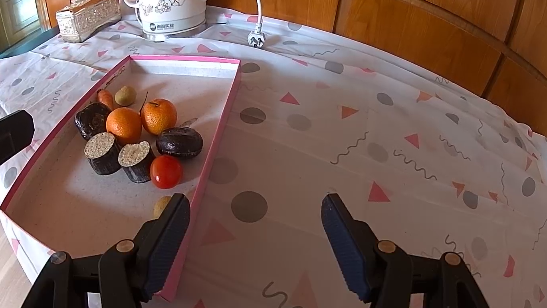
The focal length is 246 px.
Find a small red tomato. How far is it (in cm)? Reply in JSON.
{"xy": [165, 171], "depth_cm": 19.2}
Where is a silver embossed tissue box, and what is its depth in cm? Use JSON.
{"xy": [88, 15], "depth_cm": 48.4}
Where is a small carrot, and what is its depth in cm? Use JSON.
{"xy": [105, 97], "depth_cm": 27.1}
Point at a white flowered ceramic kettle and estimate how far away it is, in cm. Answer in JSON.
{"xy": [170, 1], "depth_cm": 41.4}
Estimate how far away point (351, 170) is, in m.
0.24
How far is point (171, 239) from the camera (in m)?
0.08
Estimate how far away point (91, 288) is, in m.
0.06
